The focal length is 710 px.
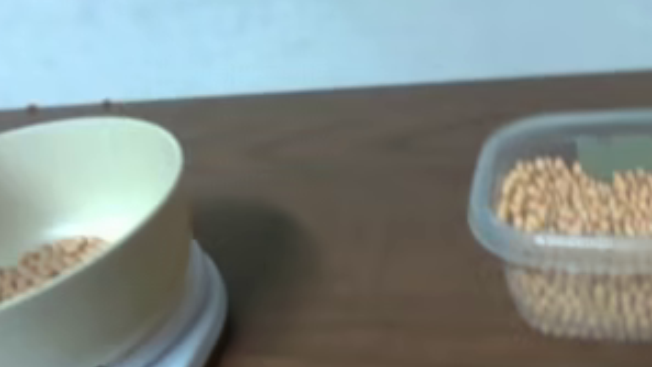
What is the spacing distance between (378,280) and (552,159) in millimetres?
118

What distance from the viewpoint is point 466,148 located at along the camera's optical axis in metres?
0.51

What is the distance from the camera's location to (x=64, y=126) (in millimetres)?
414

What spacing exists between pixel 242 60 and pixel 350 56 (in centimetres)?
9.8

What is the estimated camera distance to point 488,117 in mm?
543

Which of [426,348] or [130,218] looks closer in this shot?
[426,348]

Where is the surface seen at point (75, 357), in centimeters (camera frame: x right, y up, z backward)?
(-9.8, -7.0, -31.2)

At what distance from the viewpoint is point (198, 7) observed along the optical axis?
641mm

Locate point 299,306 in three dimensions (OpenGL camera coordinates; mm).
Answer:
(-12, -67, -401)

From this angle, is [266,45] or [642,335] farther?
[266,45]

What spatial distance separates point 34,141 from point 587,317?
304mm

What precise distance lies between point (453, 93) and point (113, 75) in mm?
319

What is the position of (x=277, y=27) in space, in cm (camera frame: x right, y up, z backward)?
(-3.8, 13.4, -63.1)

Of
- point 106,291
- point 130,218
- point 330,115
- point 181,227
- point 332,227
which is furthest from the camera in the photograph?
point 330,115

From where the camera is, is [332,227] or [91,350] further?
[332,227]

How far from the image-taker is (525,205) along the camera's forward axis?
0.33 meters

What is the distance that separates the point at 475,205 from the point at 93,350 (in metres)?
0.17

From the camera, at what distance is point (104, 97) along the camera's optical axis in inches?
28.26

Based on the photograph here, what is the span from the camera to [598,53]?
0.56 metres

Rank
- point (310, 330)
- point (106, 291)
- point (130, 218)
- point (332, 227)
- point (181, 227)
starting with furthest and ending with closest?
1. point (332, 227)
2. point (130, 218)
3. point (310, 330)
4. point (181, 227)
5. point (106, 291)

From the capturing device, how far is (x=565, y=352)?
12.78 inches

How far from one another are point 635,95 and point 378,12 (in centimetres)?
22.2

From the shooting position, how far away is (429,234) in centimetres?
42.9
